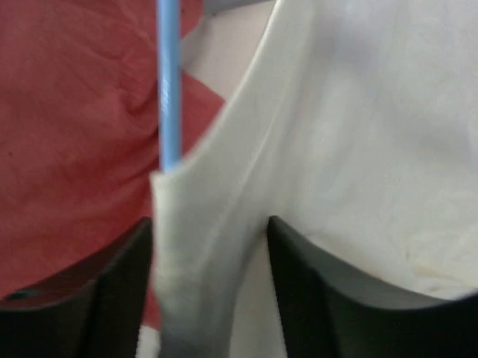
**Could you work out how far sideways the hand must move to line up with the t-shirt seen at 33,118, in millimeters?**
I'd say 167mm left.

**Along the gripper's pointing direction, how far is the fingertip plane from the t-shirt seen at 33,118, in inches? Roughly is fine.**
7in in the pointing direction.

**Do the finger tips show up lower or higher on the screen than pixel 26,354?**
In the 2D image, the finger tips appear higher than pixel 26,354.

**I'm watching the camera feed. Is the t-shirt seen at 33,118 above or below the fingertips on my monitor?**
The t-shirt seen at 33,118 appears above the fingertips in the picture.

